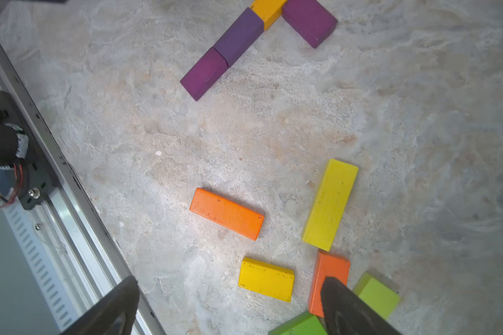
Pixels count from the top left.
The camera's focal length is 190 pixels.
Operator: In gripper-forward terms, how far away is the purple block located at (245, 30) from the tips?
A) 5 inches
B) 9 inches
Robot: B)
Operator: Along the approach vector, what's the offset from the TCP to the orange block located at (219, 210)?
A) 11 inches
B) 5 inches
C) 2 inches
Robot: B)
Operator: Identify whether the purple block located at (245, 30) is left or right of the gripper in the image.
A) left
B) right
Robot: B)
Operator: So if I just push forward from here, do I pass within 1.3 inches of the orange block located at (219, 210)?
A) No
B) Yes
Robot: A)
Operator: What vertical offset, in the gripper frame, lies between the purple block located at (245, 30) and the gripper's approach axis?
A) down 5 inches
B) up 5 inches
Robot: B)
